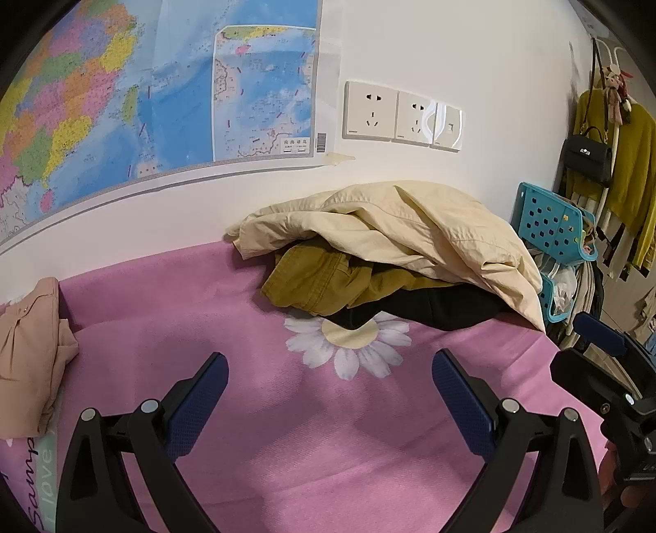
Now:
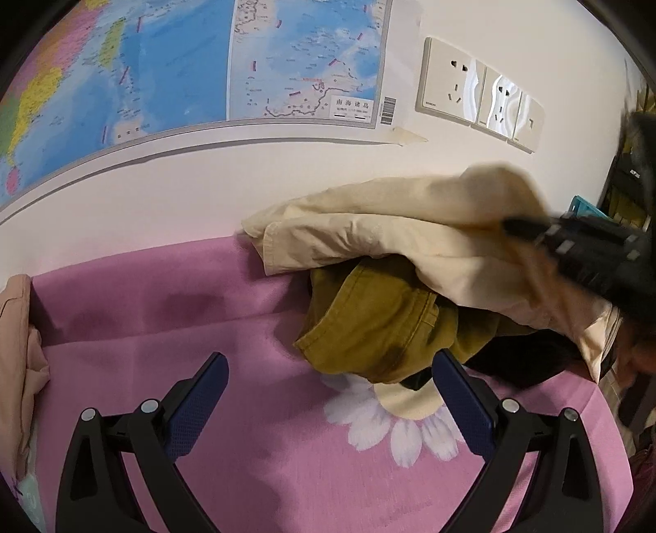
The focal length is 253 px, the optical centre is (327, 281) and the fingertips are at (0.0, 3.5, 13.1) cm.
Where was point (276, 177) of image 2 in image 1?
[249, 198]
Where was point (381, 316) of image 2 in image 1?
[312, 269]
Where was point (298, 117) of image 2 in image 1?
[259, 155]
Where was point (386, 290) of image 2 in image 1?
[313, 254]
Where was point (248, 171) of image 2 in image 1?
[231, 194]
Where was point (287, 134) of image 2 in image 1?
[254, 168]
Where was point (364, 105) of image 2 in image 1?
[303, 142]
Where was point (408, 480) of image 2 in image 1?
[350, 389]
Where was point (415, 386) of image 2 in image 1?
[350, 325]
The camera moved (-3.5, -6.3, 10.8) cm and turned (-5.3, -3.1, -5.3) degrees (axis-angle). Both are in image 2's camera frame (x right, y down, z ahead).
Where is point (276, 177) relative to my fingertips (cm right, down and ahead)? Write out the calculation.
In image 1: (249, 198)
Lens distortion: too large to triangulate
Depth by eye ≈ 25.4 cm
Right of the camera ≈ -5.5 cm
Down from the camera ≈ -11.3 cm
Offset = (right, down, depth) - fingertips = (-5.5, -11.3, 25.4) - (0.0, 3.5, 13.1) = (-5.5, -14.8, 12.3) cm
Would the fingertips close on that exact spot? no
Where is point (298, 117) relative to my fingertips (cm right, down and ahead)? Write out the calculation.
In image 1: (259, 155)
Lens distortion: too large to triangulate
Depth by eye ≈ 21.3 cm
Right of the camera ≈ -2.9 cm
Down from the camera ≈ -16.5 cm
Offset = (right, down, depth) - fingertips = (-2.9, -16.5, 21.3) - (0.0, 3.5, 13.1) = (-2.9, -20.0, 8.2) cm
Would the fingertips close on that exact spot? no
